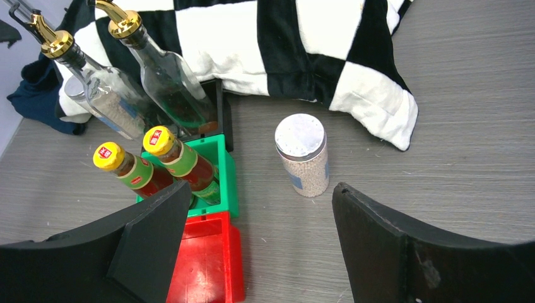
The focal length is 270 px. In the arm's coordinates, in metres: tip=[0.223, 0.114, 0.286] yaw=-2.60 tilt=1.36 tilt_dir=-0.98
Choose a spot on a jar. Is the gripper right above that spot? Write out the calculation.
Jar: at (299, 132)
Going straight down, the gripper lands at: (307, 255)
Error right in the image ≈ 0.014 m, ignoring height (the point only appears left of the landing spot because of the viewpoint)
Error up in the image ≈ 0.112 m
Image right, in the arm's axes = (cos(yaw), sin(yaw)) = (cos(-2.60), sin(-2.60)) = (-0.857, -0.516)
Image up, in the arm's axes = (-sin(yaw), cos(yaw)) = (0.516, -0.857)
Move = error right * image right + error up * image up = 0.014 * (-0.857, -0.516) + 0.112 * (0.516, -0.857) = (0.046, -0.103) m
Target = tip + move = (0.223, 0.114) + (0.046, -0.103) = (0.269, 0.011) m
Length of the move = sqrt(0.046^2 + (-0.103)^2) = 0.113 m
Lined up (within 0.02 m)? 0.113 >= 0.02, so no
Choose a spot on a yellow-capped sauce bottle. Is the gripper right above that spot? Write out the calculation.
Yellow-capped sauce bottle: at (186, 164)
Going straight down, the gripper lands at: (307, 255)
Error right in the image ≈ -0.126 m
Error up in the image ≈ 0.090 m
Image right, in the arm's axes = (cos(yaw), sin(yaw)) = (cos(-2.60), sin(-2.60)) = (-0.857, -0.516)
Image up, in the arm's axes = (-sin(yaw), cos(yaw)) = (0.516, -0.857)
Move = error right * image right + error up * image up = -0.126 * (-0.857, -0.516) + 0.090 * (0.516, -0.857) = (0.154, -0.012) m
Target = tip + move = (0.223, 0.114) + (0.154, -0.012) = (0.377, 0.102) m
Length of the move = sqrt(0.154^2 + (-0.012)^2) = 0.154 m
Lined up (within 0.02 m)? 0.154 >= 0.02, so no
